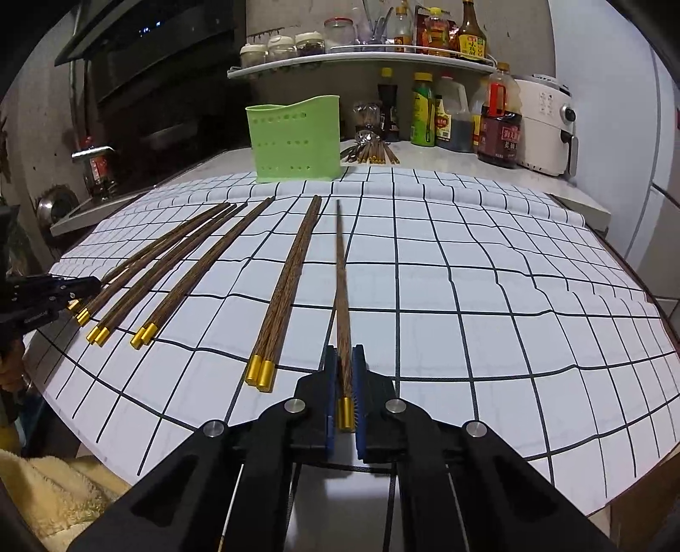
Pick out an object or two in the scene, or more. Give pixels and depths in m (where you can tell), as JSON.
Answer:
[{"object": "green holder", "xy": [298, 142], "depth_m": 0.336}, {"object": "white appliance", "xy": [544, 128]}, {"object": "curved shelf", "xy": [361, 57]}]

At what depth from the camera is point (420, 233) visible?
23.7cm

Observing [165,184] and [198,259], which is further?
[165,184]

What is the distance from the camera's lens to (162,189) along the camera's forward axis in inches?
19.20

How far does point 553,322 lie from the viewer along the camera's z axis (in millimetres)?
138

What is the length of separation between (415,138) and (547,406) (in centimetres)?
78.0

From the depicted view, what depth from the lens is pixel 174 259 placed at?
216 millimetres

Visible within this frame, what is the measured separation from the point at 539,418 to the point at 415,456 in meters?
0.096

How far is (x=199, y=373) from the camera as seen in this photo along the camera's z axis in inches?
4.97

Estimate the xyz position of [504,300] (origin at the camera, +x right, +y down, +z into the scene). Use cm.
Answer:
(11.2, 0.7, 15.8)

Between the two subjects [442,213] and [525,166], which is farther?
[525,166]

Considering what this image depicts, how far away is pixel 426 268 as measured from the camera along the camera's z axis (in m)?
0.189

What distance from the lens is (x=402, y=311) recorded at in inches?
6.24

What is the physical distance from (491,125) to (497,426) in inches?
26.32

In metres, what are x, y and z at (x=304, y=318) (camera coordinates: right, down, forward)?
(-0.024, 0.017, 0.159)

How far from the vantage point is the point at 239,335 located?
148mm

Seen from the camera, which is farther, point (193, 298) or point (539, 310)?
point (193, 298)

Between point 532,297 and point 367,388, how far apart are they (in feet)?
0.506
